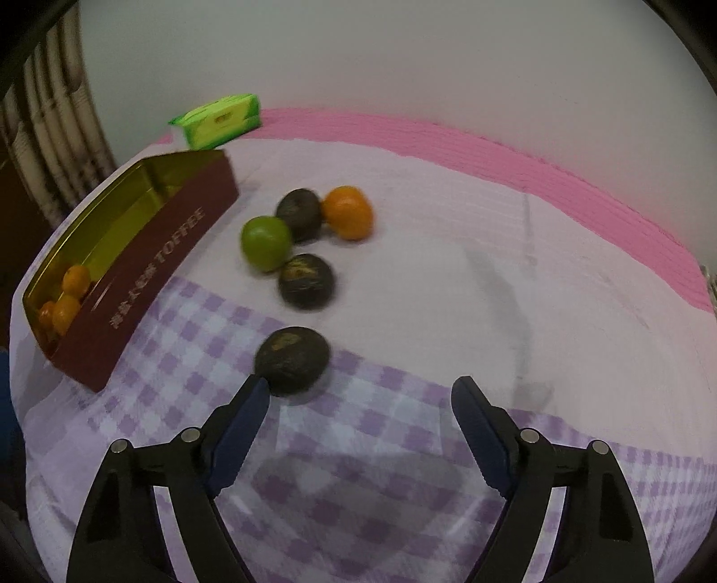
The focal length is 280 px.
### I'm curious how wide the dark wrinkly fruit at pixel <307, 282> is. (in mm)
Probably around 35 millimetres.

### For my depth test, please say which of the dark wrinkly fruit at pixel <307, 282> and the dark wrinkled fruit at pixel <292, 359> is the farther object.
The dark wrinkly fruit, I'd say.

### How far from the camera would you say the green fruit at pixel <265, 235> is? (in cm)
About 17 centimetres.

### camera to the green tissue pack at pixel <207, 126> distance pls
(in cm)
Roughly 30 centimetres.

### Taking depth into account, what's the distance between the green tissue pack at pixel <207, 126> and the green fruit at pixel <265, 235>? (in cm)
~30 centimetres

